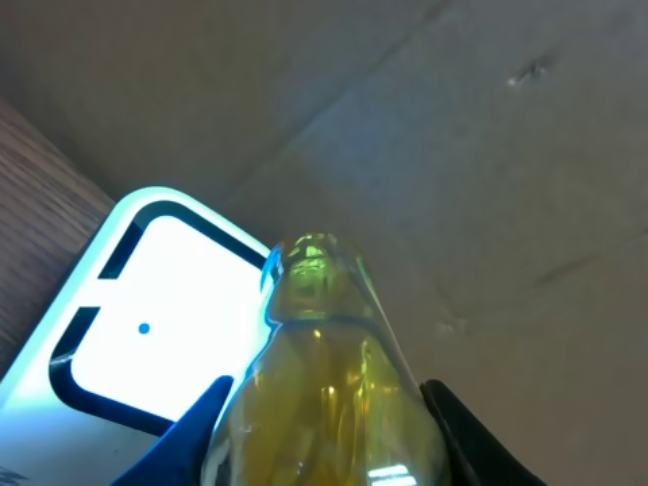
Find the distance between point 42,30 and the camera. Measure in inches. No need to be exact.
10
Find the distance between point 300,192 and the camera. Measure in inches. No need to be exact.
10
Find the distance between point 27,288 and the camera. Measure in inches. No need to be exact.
8
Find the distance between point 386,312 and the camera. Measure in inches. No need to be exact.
11
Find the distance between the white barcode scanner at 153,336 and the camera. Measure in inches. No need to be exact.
7
